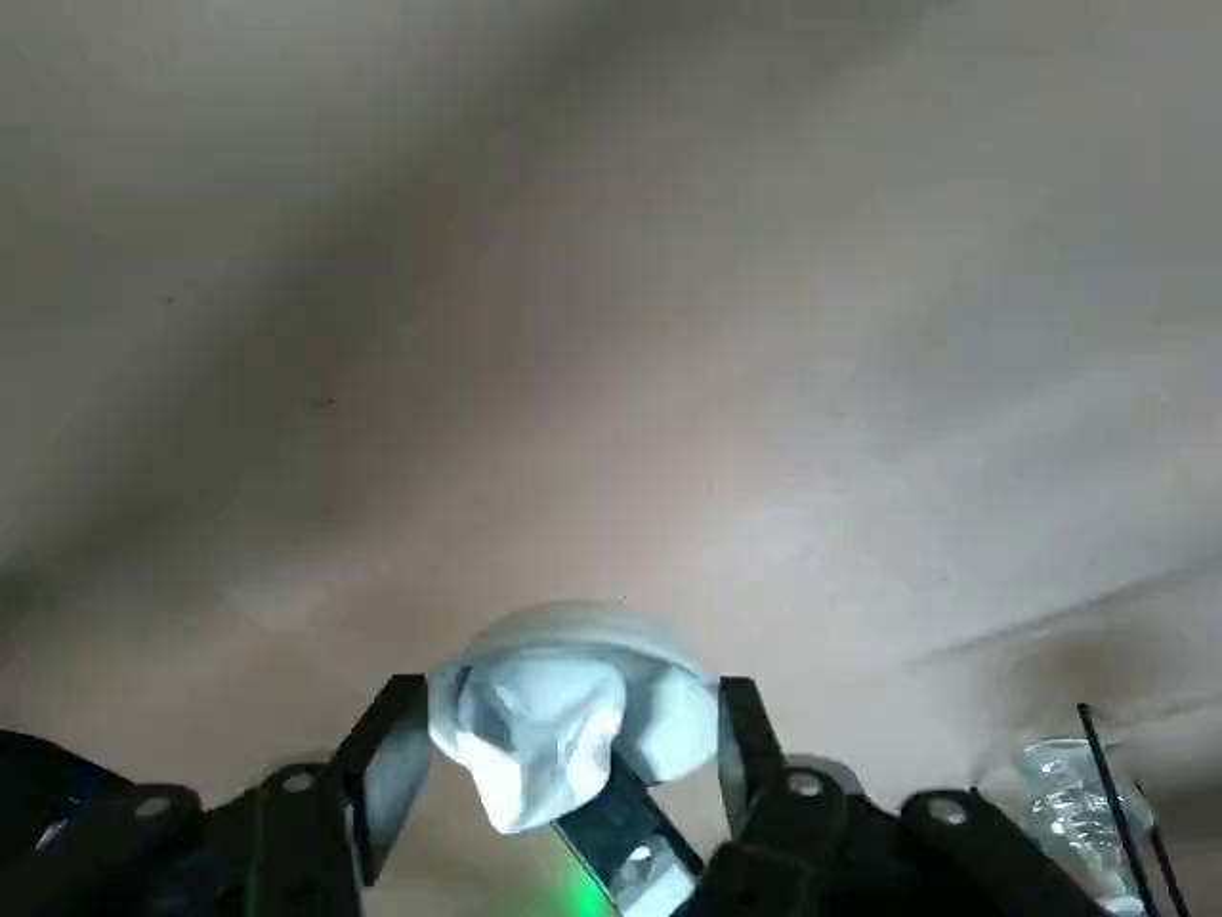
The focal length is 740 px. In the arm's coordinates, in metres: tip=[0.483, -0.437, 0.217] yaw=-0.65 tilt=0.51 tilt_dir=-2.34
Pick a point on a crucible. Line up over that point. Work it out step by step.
Crucible: at (583, 623)
Spot straight below the gripper: (575, 709)
Error right in the picture ≈ 0.001 m
Error up in the picture ≈ 0.013 m
Picture right, in the arm's axes = (cos(yaw), sin(yaw)) = (cos(-0.65), sin(-0.65)) = (0.796, -0.605)
Picture up, in the arm's axes = (-sin(yaw), cos(yaw)) = (0.605, 0.796)
Move = error right × picture right + error up × picture up = 0.001 × (0.796, -0.605) + 0.013 × (0.605, 0.796) = (0.009, 0.010) m
Target = tip + move = (0.483, -0.437) + (0.009, 0.010) = (0.492, -0.427) m
Distance to move = √(0.009² + 0.010²) = 0.013 m
Lined up before moving (within 0.02 m)? 0.013 < 0.02, so yes
